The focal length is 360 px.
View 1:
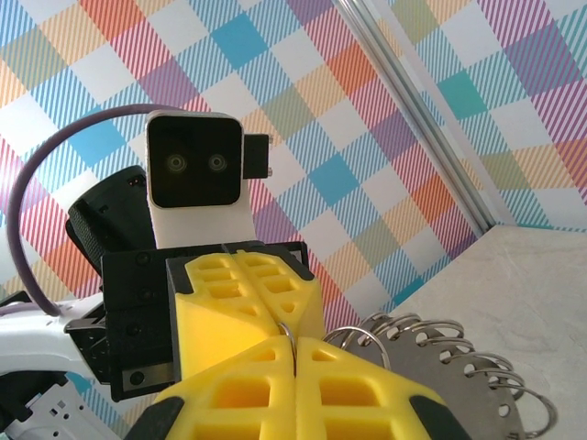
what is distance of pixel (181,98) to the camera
about 0.724m

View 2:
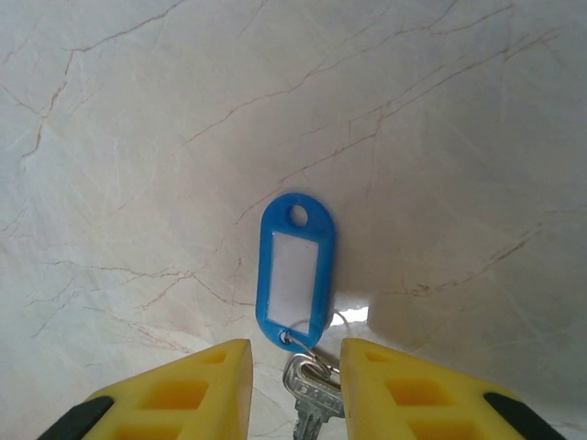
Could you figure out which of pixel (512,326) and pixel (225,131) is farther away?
pixel (225,131)

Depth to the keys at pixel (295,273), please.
about 0.102m

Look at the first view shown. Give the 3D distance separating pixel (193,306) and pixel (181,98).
about 0.699m

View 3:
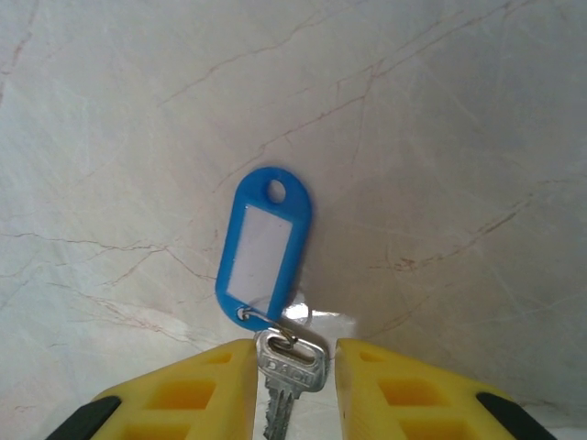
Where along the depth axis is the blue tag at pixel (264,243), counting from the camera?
about 0.098m

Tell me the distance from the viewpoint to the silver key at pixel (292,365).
about 0.107m

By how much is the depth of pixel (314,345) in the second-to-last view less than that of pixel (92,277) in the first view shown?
0.606m

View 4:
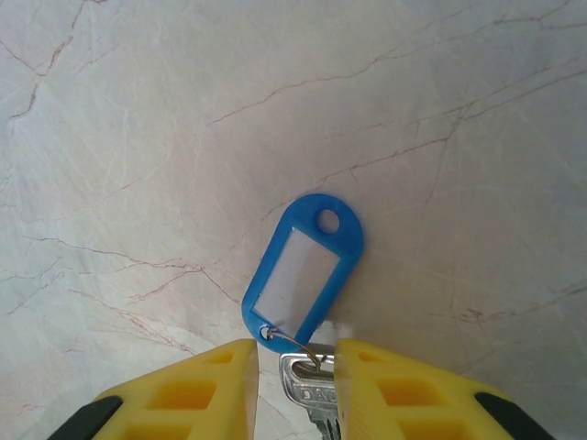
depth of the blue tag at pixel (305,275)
about 0.093m

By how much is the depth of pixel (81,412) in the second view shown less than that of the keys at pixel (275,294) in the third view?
0.041m

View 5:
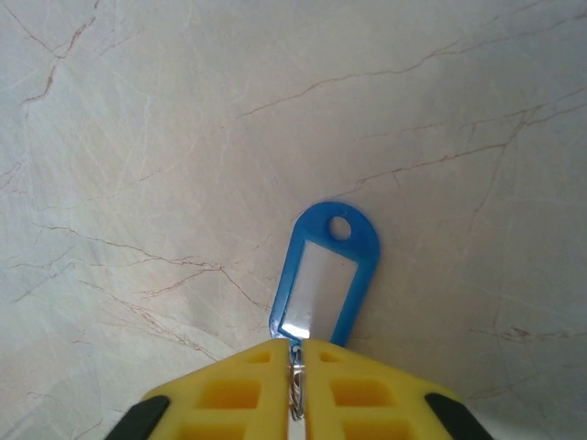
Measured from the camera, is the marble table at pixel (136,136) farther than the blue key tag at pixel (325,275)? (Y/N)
Y

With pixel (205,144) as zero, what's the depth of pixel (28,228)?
about 0.064m

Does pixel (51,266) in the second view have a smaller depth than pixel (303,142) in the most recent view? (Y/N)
N

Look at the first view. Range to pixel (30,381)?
about 0.397m

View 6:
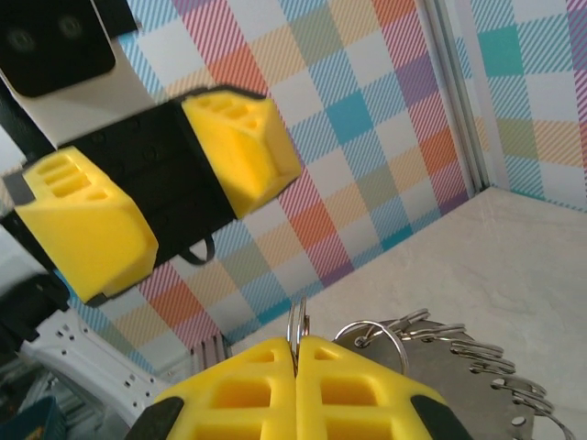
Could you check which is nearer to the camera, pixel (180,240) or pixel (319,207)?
pixel (180,240)

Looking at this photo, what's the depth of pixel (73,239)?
about 0.101m

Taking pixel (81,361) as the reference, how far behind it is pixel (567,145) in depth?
about 0.205m

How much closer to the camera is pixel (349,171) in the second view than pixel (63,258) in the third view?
0.064m

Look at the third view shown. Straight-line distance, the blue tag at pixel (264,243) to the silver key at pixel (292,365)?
about 0.039m

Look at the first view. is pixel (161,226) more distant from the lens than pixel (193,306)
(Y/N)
Y

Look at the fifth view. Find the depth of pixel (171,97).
about 0.099m

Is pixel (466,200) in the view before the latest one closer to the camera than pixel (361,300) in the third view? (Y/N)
Y

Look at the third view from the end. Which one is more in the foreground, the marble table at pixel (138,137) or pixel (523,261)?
pixel (523,261)

